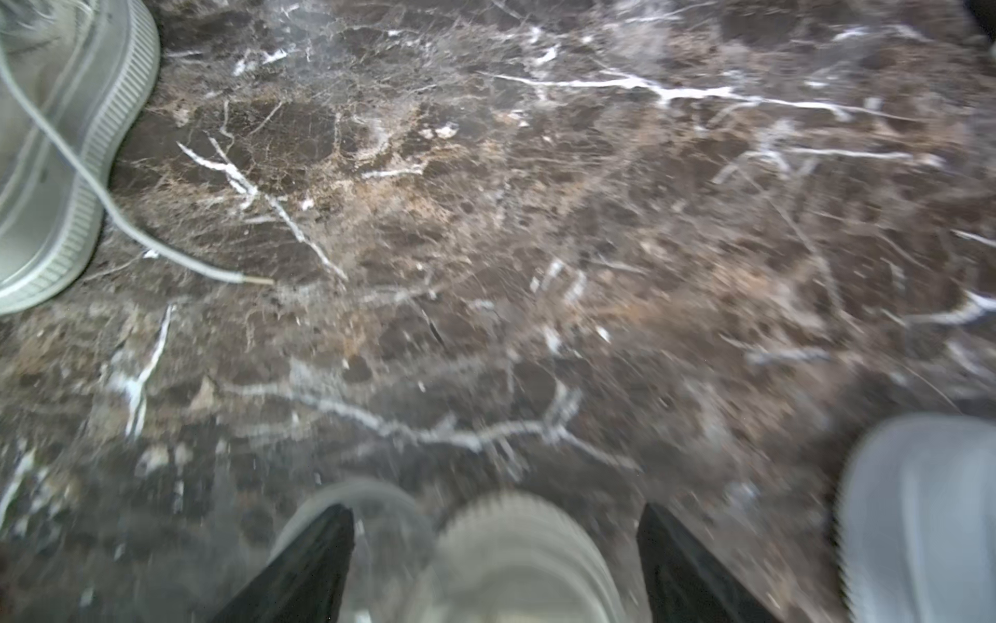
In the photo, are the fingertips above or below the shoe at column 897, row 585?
In the photo, the fingertips are above the shoe at column 897, row 585.
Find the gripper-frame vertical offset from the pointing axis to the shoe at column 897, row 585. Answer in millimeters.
It's 72 mm down.
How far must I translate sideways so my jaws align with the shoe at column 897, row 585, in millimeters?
Roughly 172 mm right for the shoe at column 897, row 585.
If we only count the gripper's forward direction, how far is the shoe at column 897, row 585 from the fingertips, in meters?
About 0.025 m.
